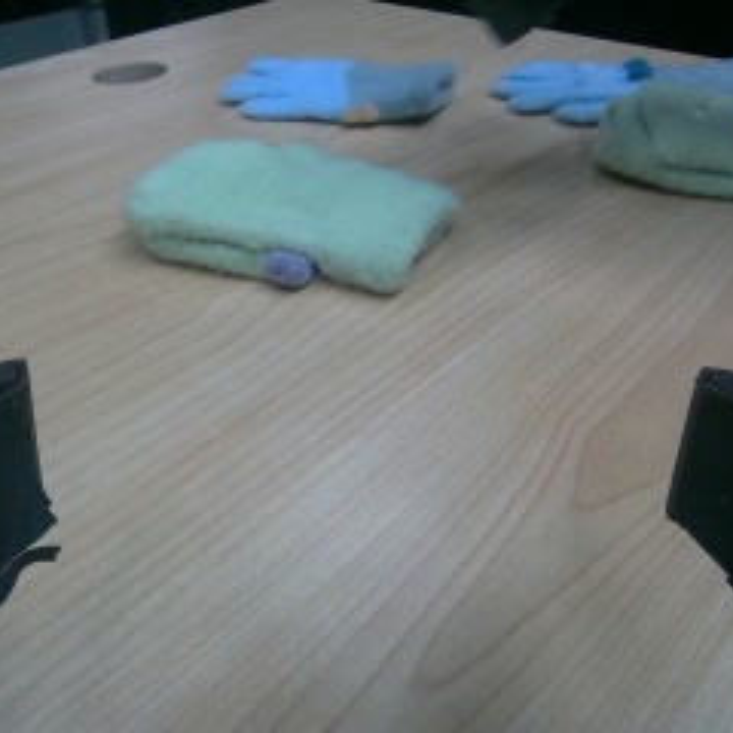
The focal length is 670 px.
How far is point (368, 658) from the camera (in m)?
0.13
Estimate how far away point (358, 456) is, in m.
0.17
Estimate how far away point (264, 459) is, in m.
0.17
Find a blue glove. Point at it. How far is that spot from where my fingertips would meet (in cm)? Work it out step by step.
Where the fingertips would meet: at (349, 411), depth ≈ 11.4 cm
Blue glove: at (340, 87), depth ≈ 36.2 cm
Ahead = object depth - fingertip depth = 36.2 - 11.4 = 24.8 cm
Right of the fingertips ≈ 1.6 cm
Down from the fingertips ≈ -16.1 cm
Straight-line distance = √(ahead² + right² + down²) = √(24.8² + 1.6² + (-16.1)²) = 29.6 cm
